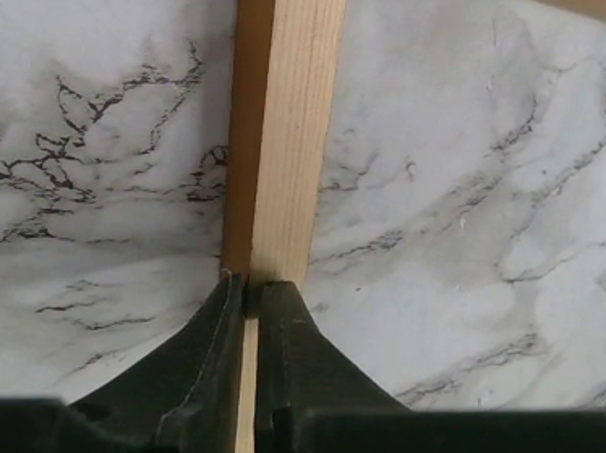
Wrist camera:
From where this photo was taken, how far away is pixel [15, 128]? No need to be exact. Approx. 0.13 m
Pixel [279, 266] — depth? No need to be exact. Approx. 0.15 m
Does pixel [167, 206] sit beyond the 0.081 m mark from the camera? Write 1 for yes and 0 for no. 1
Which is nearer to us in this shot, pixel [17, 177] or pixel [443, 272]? Pixel [17, 177]
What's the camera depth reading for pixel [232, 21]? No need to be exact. Approx. 0.14 m
